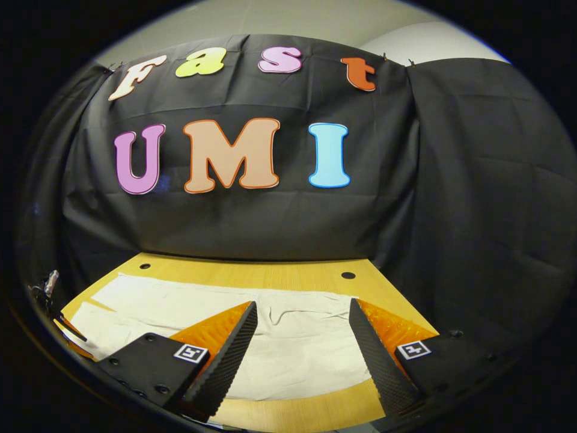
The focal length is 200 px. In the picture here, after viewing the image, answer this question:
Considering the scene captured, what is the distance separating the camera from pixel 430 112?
62.0 centimetres

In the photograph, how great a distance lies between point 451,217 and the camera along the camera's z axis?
606 mm

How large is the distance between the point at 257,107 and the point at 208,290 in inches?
29.74

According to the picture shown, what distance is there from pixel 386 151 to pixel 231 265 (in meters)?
0.848

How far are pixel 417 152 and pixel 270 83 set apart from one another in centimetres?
76.6

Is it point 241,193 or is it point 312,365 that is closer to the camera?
point 312,365

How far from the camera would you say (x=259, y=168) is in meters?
0.679

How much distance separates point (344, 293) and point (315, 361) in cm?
30.4

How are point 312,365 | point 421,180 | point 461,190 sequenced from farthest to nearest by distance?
point 421,180
point 461,190
point 312,365

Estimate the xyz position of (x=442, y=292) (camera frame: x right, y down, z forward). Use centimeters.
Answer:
(70.4, 39.8, 61.1)

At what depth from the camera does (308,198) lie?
73.0 centimetres

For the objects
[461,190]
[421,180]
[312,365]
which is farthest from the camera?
[421,180]

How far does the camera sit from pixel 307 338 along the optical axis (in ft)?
1.154

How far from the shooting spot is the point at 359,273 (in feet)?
2.217

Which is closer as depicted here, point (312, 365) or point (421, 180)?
point (312, 365)

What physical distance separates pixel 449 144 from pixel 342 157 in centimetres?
52.0

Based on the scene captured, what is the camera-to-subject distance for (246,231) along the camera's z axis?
2.370 ft

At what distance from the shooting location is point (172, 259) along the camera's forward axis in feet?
2.315

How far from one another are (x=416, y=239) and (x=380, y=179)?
15.14 inches

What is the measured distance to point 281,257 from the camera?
0.768 meters

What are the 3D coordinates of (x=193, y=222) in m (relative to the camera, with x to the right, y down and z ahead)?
(-0.373, 0.023, 0.693)

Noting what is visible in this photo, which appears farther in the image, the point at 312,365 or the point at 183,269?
the point at 183,269

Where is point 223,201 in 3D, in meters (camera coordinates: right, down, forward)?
(-0.242, -0.063, 0.690)
